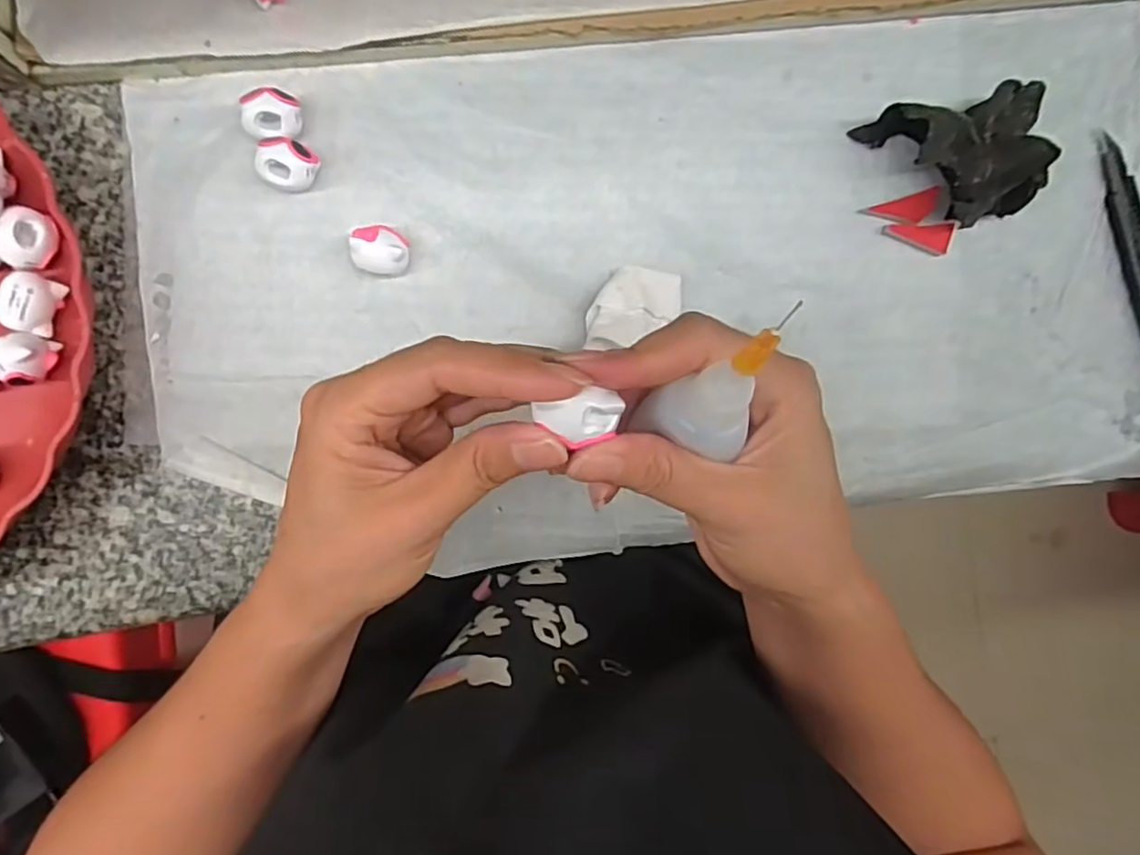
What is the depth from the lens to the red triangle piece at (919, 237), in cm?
33.8
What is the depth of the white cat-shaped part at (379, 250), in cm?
30.9
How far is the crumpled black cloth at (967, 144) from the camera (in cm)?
32.3
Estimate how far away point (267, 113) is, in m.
0.292
